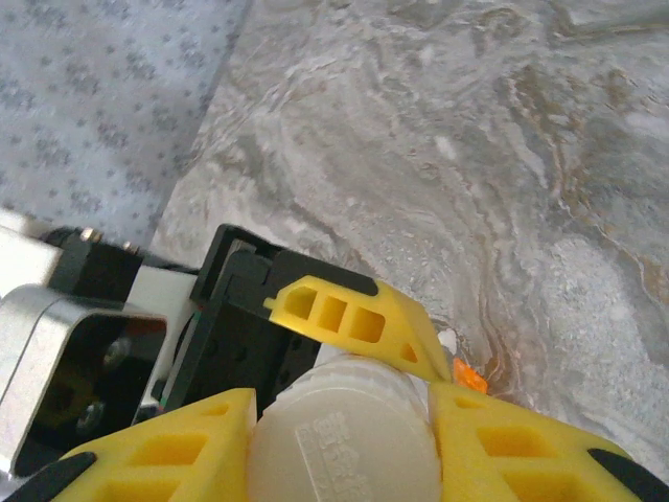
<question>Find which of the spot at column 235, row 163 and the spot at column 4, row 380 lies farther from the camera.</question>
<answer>The spot at column 235, row 163</answer>
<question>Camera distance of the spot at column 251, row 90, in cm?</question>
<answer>60.2 centimetres</answer>
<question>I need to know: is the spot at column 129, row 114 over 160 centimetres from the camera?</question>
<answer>Nope</answer>
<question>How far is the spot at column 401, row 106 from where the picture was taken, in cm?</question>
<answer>43.0 centimetres</answer>
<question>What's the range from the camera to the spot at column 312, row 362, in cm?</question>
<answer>19.2 centimetres</answer>
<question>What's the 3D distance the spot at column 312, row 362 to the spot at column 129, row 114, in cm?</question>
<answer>61.8 centimetres</answer>
